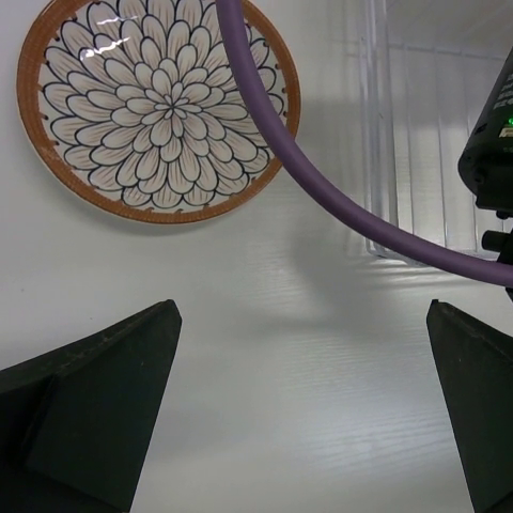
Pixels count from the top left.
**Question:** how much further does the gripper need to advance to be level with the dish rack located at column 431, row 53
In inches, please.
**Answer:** 13.1 in along the approach axis.

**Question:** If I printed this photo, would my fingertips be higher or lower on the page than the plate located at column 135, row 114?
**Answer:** The fingertips are lower in the photo.

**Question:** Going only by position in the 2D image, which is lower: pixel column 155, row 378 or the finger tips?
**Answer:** Pixel column 155, row 378 is lower in the 2D image.

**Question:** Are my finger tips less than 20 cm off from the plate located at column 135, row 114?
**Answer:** No.

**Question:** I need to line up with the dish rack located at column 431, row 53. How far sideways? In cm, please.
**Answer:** Roughly 11.8 cm to the right for the dish rack located at column 431, row 53.

